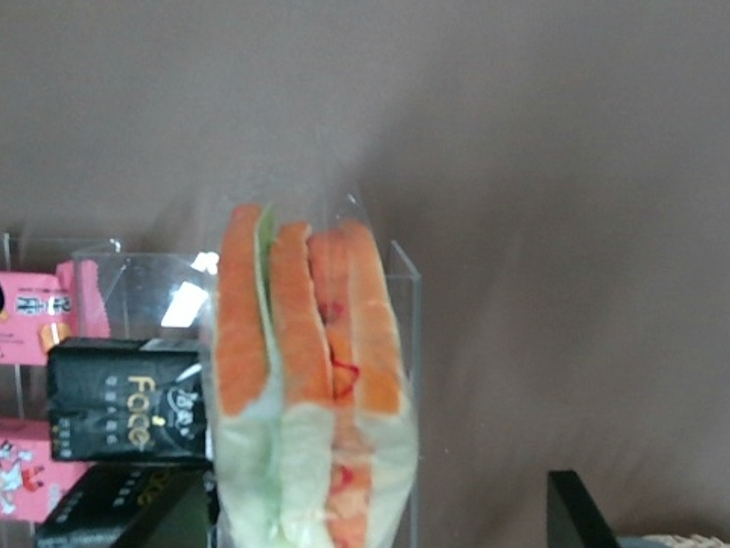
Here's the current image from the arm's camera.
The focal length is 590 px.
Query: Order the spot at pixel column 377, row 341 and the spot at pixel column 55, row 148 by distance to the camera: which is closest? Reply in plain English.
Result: The spot at pixel column 377, row 341 is closer.
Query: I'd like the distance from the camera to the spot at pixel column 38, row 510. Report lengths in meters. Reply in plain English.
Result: Somewhere near 0.332 metres.
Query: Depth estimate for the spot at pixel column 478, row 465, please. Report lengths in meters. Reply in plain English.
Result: It's roughly 0.397 metres from the lens.
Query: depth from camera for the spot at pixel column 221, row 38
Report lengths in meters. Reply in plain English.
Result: Depth: 0.358 metres.
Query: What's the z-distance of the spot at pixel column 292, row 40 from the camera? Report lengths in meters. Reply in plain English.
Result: It's roughly 0.357 metres from the lens.
